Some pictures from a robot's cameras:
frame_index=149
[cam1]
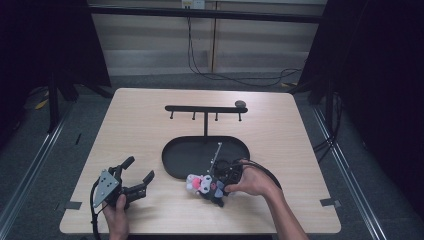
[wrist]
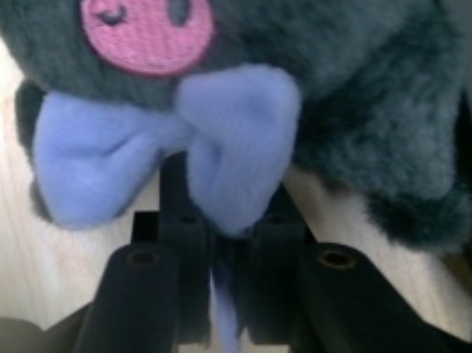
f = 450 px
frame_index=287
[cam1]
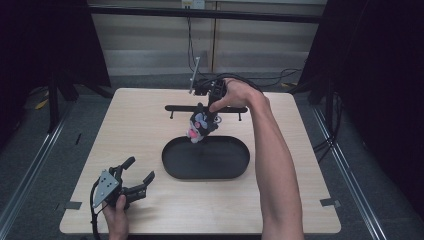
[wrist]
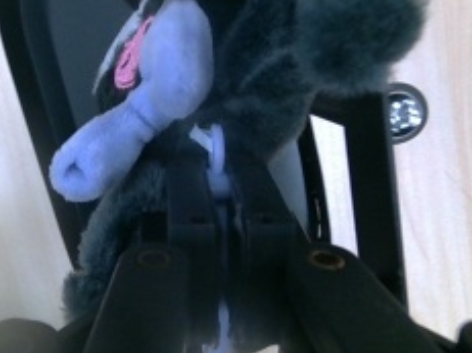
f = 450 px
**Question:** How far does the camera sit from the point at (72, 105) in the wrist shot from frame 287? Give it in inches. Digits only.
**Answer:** 10.4

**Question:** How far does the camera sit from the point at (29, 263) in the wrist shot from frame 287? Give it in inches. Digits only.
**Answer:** 11.4

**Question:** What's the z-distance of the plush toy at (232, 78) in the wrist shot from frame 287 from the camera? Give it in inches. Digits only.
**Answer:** 4.2

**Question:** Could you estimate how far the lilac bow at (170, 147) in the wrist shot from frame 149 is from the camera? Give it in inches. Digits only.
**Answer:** 2.4

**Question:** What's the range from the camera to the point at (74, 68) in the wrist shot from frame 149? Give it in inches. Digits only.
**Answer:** 2.6

